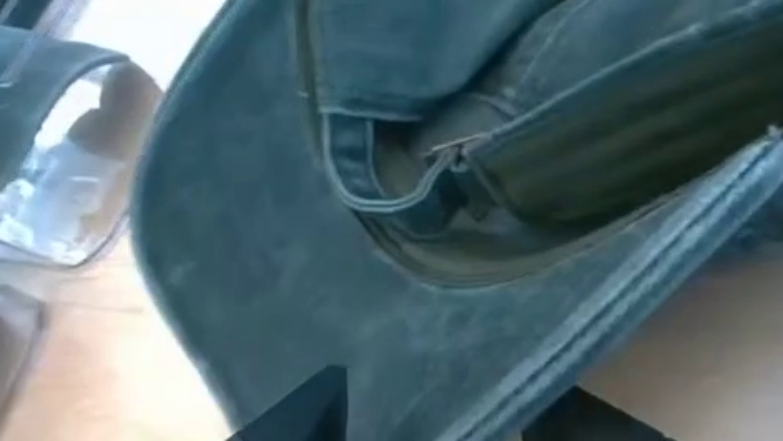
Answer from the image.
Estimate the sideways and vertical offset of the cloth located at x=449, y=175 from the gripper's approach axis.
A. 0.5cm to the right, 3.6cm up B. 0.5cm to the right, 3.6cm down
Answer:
A.
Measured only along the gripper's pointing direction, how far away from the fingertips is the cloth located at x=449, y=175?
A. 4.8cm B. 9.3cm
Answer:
A.
